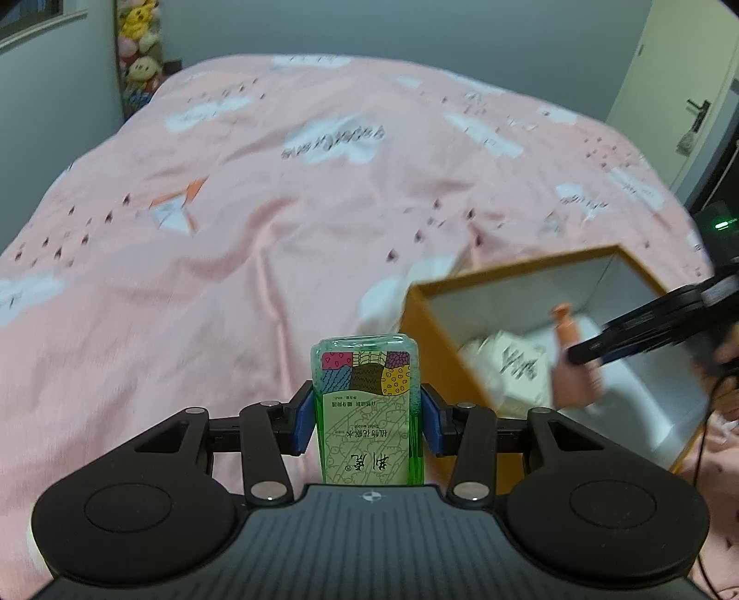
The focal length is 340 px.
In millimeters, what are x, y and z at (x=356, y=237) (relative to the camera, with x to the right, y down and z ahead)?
(-15, -74, 354)

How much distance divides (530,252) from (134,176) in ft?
1.89

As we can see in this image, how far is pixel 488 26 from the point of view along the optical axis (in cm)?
141.7

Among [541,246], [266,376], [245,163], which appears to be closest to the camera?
[266,376]

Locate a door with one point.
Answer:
[693, 115]

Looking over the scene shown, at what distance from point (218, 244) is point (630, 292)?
46.9cm

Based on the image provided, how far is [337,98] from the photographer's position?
21.55 inches

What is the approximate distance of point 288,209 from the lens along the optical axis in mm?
387

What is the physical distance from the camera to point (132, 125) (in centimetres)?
52.2

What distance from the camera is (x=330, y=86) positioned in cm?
56.7

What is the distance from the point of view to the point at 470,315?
290 millimetres

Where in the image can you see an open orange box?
(443, 369)

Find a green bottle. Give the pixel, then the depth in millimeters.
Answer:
(364, 369), 128 millimeters

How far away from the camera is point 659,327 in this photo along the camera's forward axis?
0.607 feet

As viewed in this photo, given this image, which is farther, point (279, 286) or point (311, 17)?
point (311, 17)

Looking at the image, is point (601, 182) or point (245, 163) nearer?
point (245, 163)

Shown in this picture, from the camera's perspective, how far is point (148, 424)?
17.7cm

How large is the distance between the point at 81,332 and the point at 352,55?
6.488 ft

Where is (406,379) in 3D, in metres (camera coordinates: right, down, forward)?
(0.013, 0.027, 0.128)

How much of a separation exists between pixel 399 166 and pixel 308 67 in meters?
0.65
